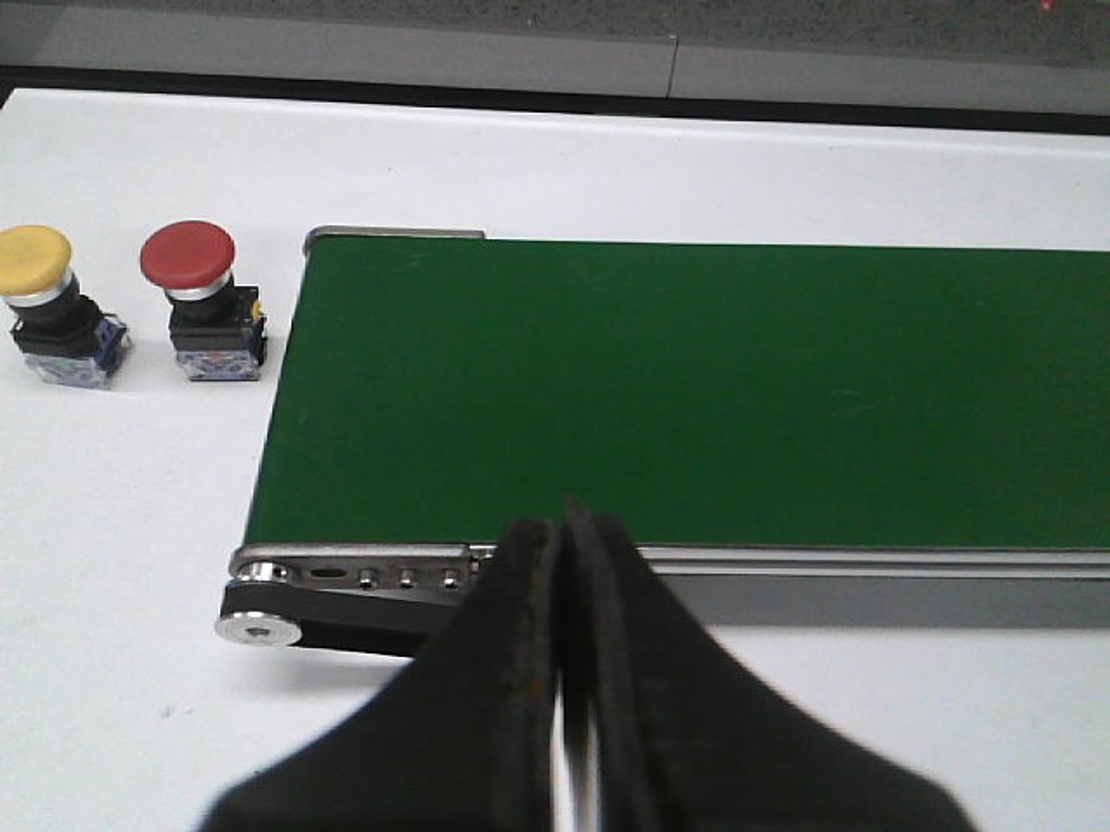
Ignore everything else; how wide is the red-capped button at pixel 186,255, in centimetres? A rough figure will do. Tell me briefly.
Approximately 4 cm.
